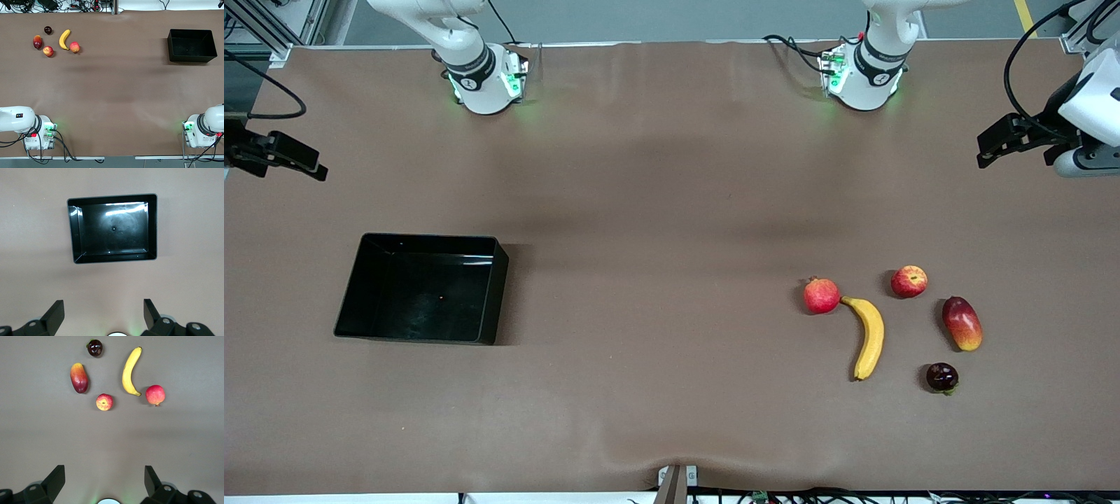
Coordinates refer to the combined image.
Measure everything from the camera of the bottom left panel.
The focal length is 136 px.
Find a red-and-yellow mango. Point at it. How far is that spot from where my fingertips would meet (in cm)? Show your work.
Where the fingertips would meet: at (104, 472), depth ≈ 16.4 cm
Red-and-yellow mango: at (79, 378), depth ≈ 54.0 cm
Ahead = object depth - fingertip depth = 54.0 - 16.4 = 37.6 cm
Right of the fingertips ≈ -12.3 cm
Down from the fingertips ≈ -23.5 cm
Straight-line distance = sqrt(ahead^2 + right^2 + down^2) = sqrt(37.6^2 + (-12.3)^2 + (-23.5)^2) = 46.0 cm
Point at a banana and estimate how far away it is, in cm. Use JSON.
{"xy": [128, 371], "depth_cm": 54.3}
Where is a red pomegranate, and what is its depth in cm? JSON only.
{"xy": [154, 394], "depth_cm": 52.3}
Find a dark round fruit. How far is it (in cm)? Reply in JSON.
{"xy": [95, 347], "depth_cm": 52.0}
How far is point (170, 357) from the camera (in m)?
0.56
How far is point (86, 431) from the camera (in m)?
0.65
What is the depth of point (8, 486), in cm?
73.5
